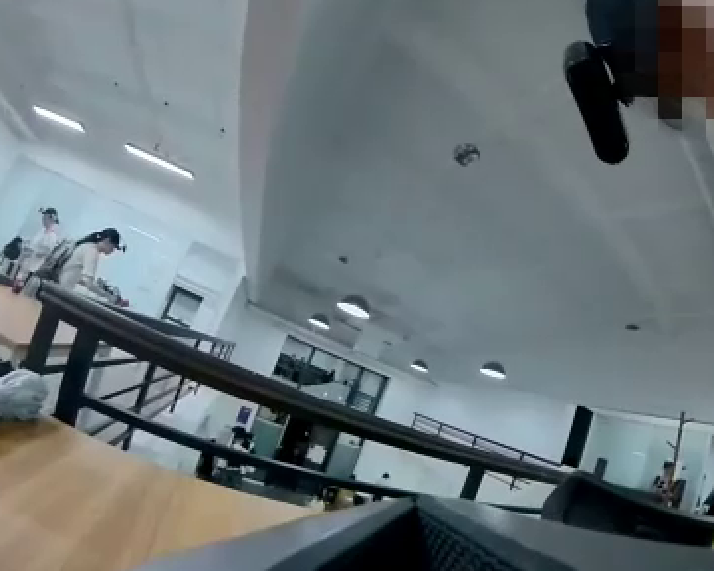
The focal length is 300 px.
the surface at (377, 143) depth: 10.9 ft
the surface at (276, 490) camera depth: 19.4 ft
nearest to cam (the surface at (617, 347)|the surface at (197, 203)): the surface at (617, 347)
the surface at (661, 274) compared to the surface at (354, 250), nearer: the surface at (661, 274)
